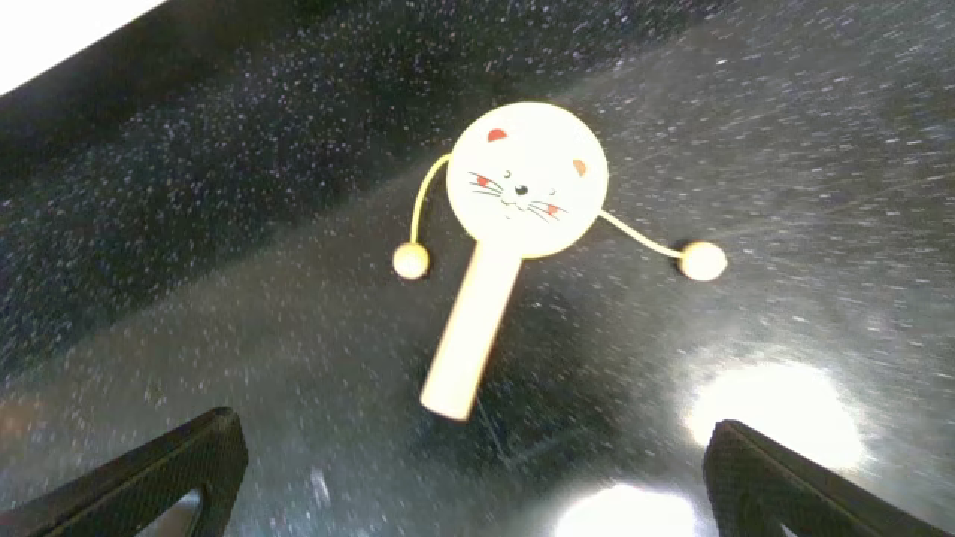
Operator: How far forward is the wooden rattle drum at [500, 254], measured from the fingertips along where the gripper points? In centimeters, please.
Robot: Estimated 6.0 cm.
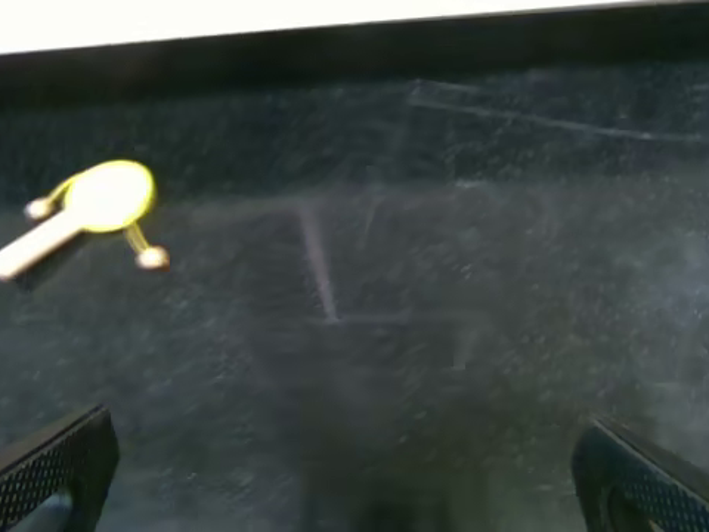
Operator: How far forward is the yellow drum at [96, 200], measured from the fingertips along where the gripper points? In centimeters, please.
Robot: Estimated 20.1 cm.
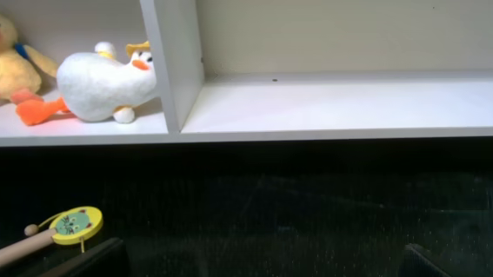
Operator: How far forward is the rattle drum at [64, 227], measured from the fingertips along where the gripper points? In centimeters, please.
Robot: Estimated 15.0 cm.
